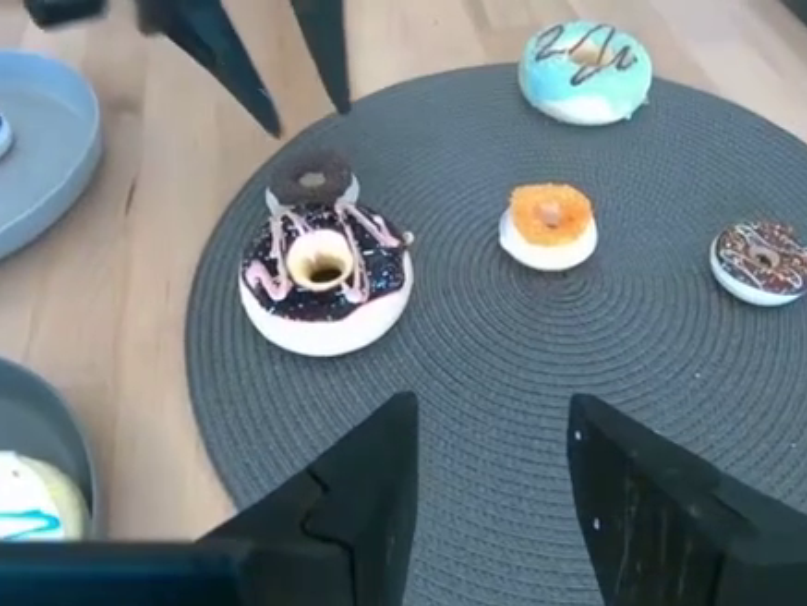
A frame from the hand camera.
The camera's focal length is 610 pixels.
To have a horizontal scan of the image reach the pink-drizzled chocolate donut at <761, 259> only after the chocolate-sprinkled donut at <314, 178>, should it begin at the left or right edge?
left
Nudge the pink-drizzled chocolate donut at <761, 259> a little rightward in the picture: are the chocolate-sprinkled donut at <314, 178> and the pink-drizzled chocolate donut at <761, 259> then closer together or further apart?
further apart
